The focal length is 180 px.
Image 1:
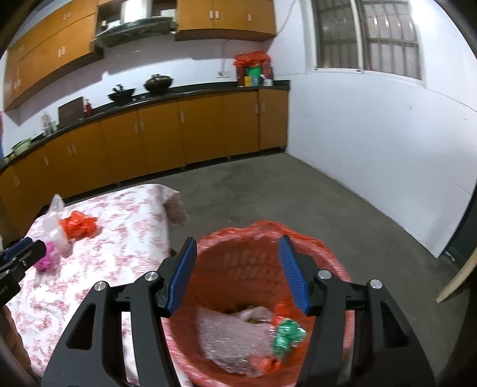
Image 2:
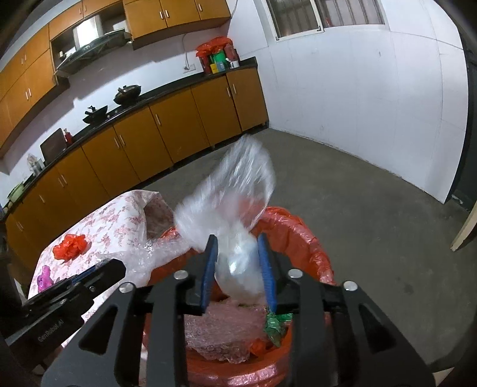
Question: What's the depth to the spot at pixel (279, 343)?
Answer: I'd say 237 mm.

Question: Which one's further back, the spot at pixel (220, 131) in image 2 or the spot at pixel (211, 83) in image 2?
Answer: Probably the spot at pixel (220, 131) in image 2.

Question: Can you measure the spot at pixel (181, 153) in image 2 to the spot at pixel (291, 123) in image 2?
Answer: Close to 1138 mm.

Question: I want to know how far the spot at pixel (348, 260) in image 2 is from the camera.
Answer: 644 mm or so.

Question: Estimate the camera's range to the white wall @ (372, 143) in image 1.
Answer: Somewhere near 1025 mm.

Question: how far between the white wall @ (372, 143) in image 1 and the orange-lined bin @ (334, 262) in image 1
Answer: 1215 mm or so.

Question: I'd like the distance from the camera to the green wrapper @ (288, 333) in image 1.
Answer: 281 mm or so.

